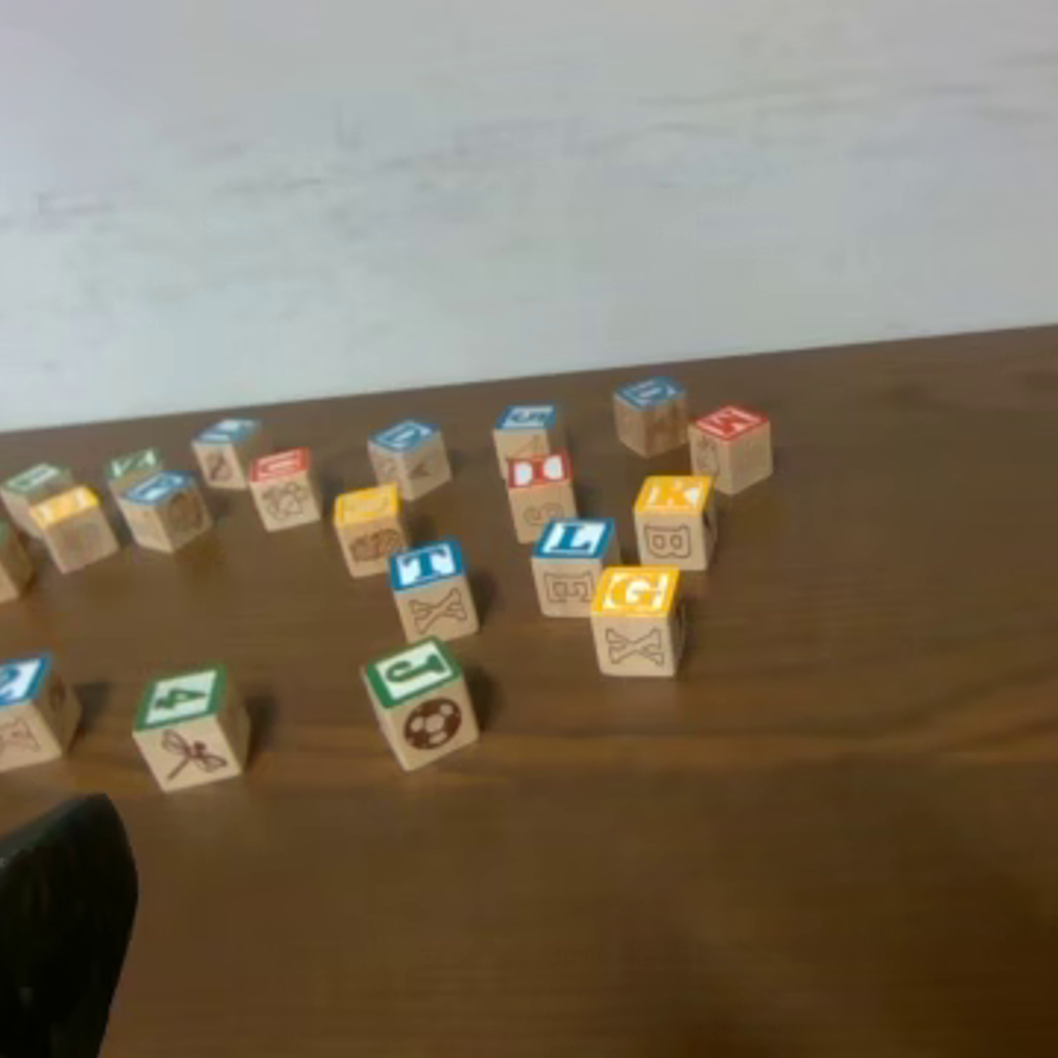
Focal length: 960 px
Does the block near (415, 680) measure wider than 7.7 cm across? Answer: no
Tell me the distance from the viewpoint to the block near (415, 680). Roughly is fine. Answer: 33 cm
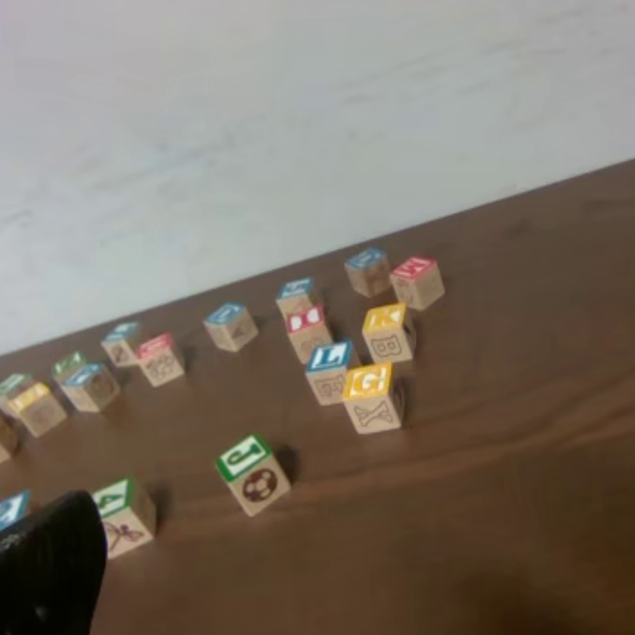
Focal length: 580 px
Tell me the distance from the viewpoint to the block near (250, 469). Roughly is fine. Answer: 33 cm
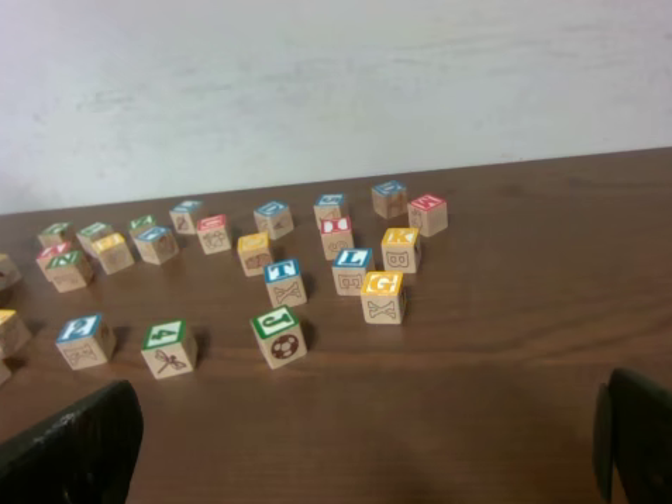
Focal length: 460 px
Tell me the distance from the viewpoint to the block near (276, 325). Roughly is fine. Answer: 33 cm
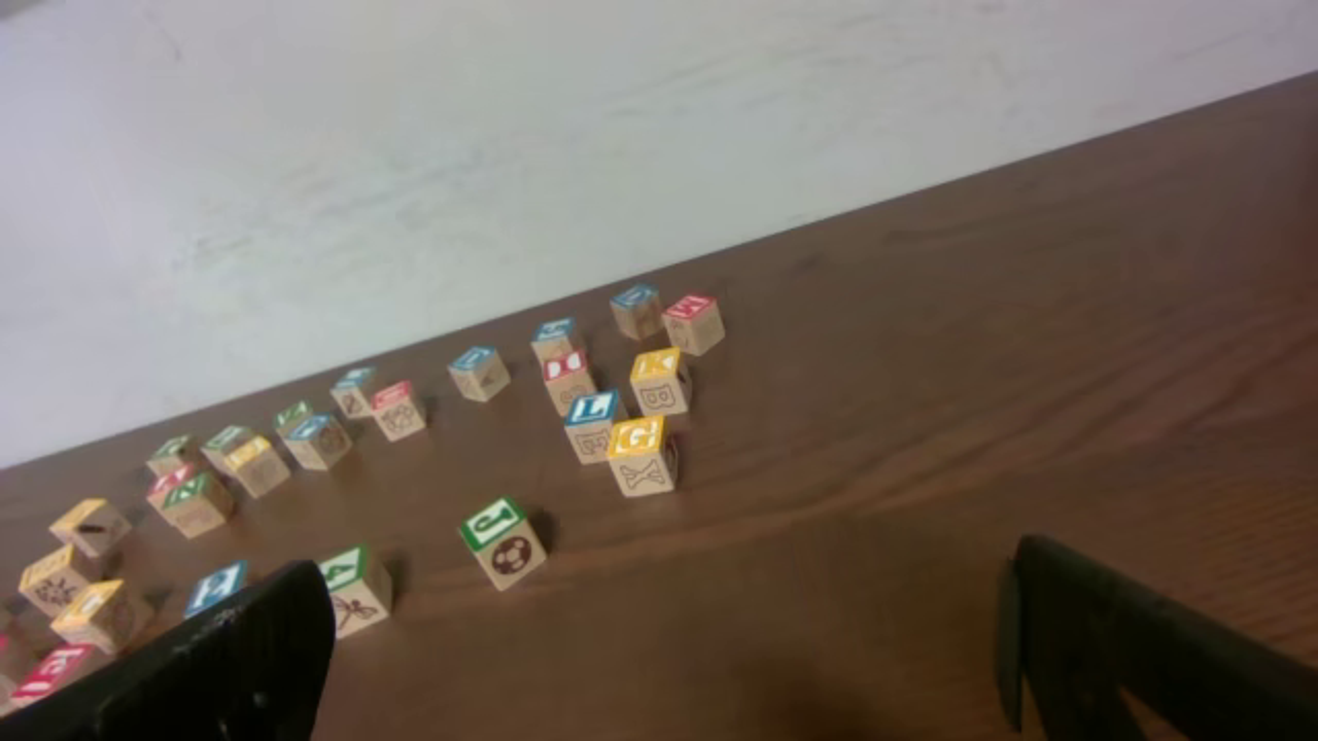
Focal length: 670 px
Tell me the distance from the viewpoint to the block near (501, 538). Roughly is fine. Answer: 33 cm
